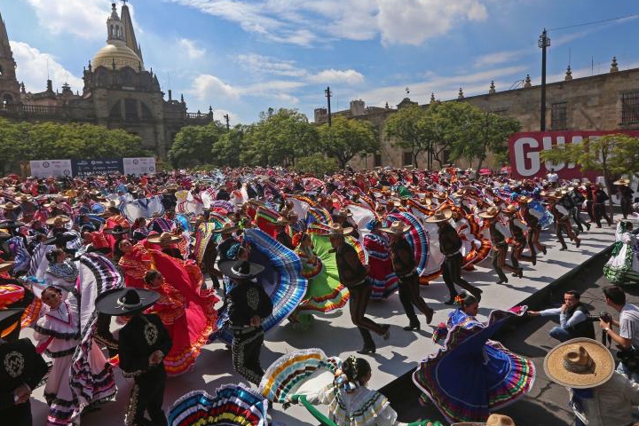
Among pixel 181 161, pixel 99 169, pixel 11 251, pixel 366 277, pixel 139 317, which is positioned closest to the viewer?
pixel 139 317

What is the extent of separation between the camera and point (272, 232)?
8026 millimetres

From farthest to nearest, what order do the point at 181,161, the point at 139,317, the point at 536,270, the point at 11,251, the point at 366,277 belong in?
the point at 181,161, the point at 536,270, the point at 11,251, the point at 366,277, the point at 139,317

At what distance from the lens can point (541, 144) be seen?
19.4 m

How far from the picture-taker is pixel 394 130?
36579mm

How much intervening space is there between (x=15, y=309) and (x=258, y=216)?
17.0 ft

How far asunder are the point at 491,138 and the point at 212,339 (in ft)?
96.3

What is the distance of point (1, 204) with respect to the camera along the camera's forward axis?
12511 mm

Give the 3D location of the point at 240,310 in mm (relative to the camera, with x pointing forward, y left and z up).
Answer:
(4374, 844, -1031)

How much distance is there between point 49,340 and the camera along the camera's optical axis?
4150 mm

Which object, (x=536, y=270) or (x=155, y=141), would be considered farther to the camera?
(x=155, y=141)

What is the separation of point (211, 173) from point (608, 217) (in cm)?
2665

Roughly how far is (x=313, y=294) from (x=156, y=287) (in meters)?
2.37

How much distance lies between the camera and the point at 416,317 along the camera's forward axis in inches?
252

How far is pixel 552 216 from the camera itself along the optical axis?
489 inches

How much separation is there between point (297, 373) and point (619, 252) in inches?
304

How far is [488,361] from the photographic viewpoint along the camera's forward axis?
4.12 meters

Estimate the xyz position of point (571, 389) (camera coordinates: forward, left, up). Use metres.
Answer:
(3.17, -1.81, -1.27)

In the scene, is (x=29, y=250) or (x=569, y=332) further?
(x=29, y=250)

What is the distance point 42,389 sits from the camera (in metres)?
4.76

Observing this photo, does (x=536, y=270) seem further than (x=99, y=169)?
No

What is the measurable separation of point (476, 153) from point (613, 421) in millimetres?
29583

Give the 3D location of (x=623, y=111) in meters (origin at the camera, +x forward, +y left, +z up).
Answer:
(33.96, -23.60, 7.97)
